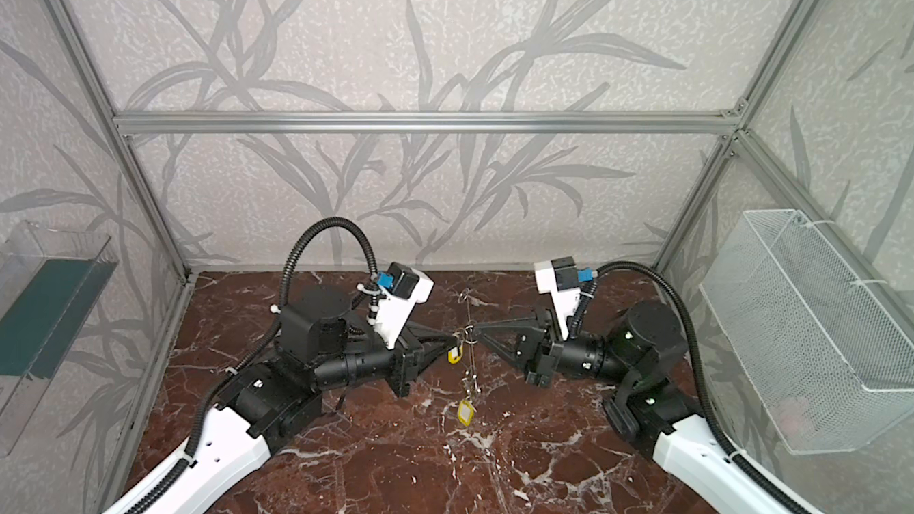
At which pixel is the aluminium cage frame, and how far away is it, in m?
(873, 280), 0.709 m
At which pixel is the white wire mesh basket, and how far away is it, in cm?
(823, 379), 78.9 cm
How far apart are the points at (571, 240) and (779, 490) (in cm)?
84.1
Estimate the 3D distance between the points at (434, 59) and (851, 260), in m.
0.730
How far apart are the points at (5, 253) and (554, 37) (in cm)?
94.2
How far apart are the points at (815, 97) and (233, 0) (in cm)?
97.3
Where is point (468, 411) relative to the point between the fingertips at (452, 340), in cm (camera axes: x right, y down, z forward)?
2.2, 9.2, 0.7
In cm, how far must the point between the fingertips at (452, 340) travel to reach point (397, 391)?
11.0
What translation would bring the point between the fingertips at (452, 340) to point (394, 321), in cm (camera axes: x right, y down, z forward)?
-7.4, -2.6, -7.8
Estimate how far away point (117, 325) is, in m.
1.020
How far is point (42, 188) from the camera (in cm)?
80.9
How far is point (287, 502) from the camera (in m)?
0.876
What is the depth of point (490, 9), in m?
0.844
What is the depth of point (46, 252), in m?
0.811
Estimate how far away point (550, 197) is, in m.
1.136
